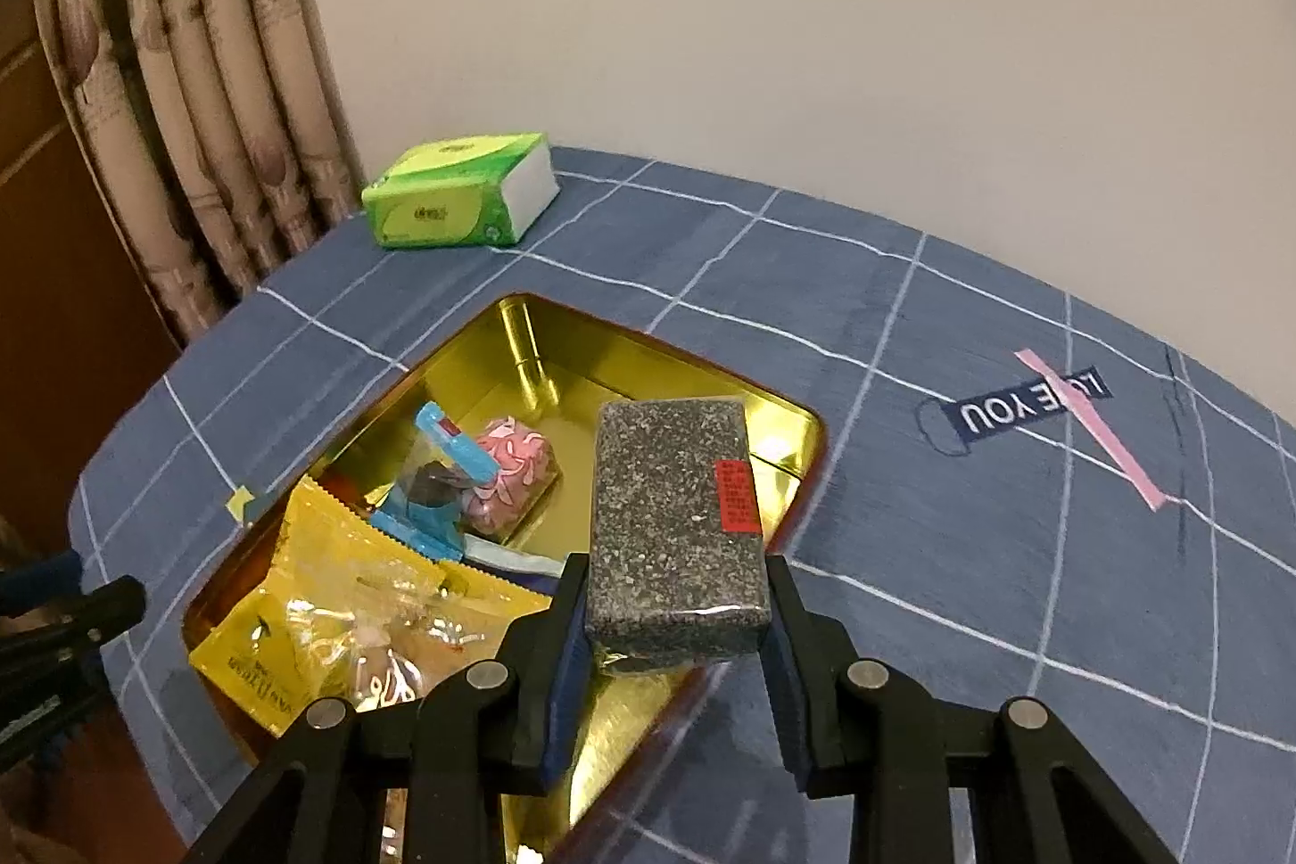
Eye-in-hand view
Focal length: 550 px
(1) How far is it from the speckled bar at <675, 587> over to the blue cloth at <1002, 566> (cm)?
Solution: 18.8cm
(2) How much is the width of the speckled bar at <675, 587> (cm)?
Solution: 3.1cm
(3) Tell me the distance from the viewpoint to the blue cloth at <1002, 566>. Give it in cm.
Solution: 21.3cm
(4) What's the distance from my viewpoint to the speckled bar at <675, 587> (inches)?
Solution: 4.0in
